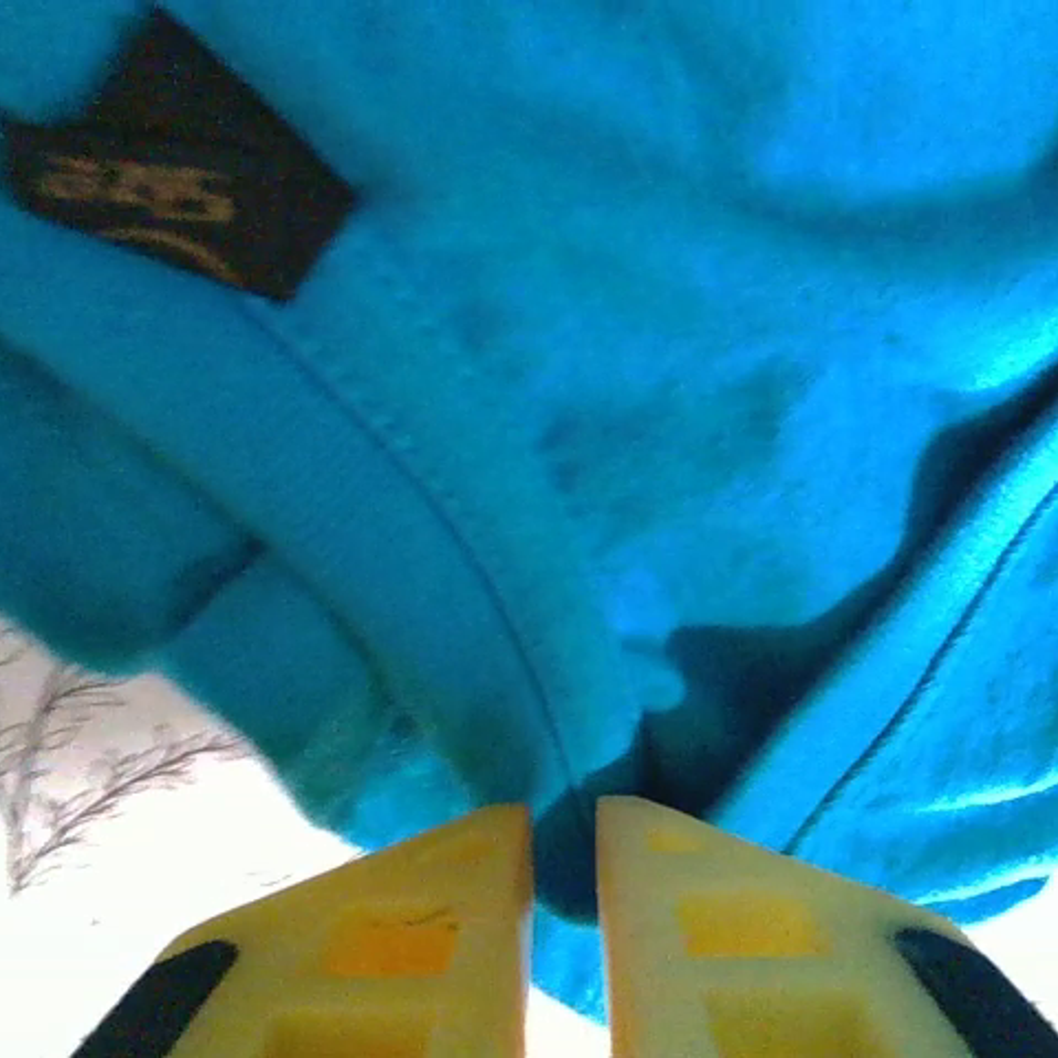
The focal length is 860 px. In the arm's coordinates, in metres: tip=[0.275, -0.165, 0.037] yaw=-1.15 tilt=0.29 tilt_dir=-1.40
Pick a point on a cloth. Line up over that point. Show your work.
Cloth: pixel (735, 439)
Where the gripper would land: (563, 835)
Offset right in the picture ~ 0.018 m
Offset up in the picture ~ 0.043 m
Picture right, in the arm's axes = (cos(yaw), sin(yaw)) = (cos(-1.15), sin(-1.15)) = (0.408, -0.913)
Picture up, in the arm's axes = (-sin(yaw), cos(yaw)) = (0.913, 0.408)
Move = offset right * picture right + offset up * picture up = 0.018 * (0.408, -0.913) + 0.043 * (0.913, 0.408) = (0.047, 0.001) m
Target = tip + move = (0.275, -0.165) + (0.047, 0.001) = (0.322, -0.164) m
Distance to move = sqrt(0.047**2 + 0.001**2) = 0.047 m
Already lined up (within 0.02 m)? 0.047 >= 0.02, so no
